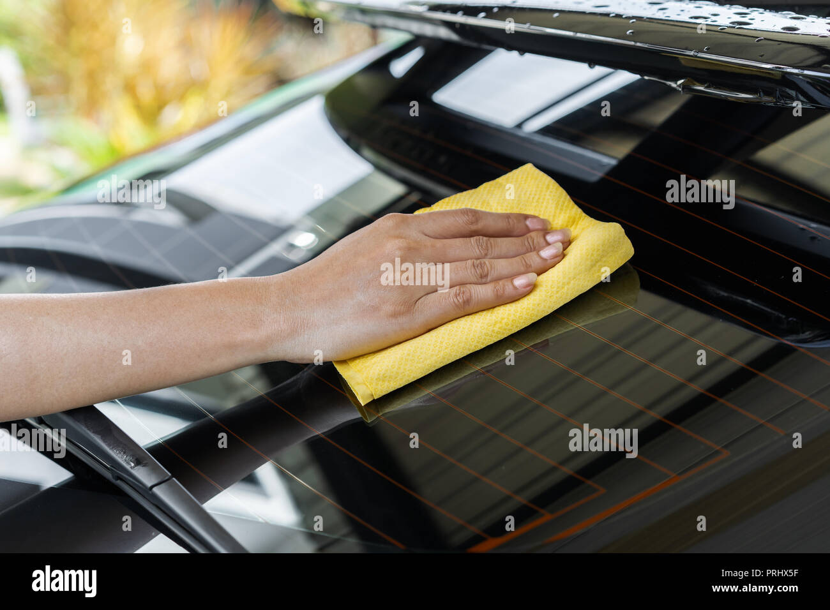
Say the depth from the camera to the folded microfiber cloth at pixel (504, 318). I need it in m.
Around 0.673 m.
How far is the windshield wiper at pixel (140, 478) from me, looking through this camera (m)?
Somewhere near 0.616 m.
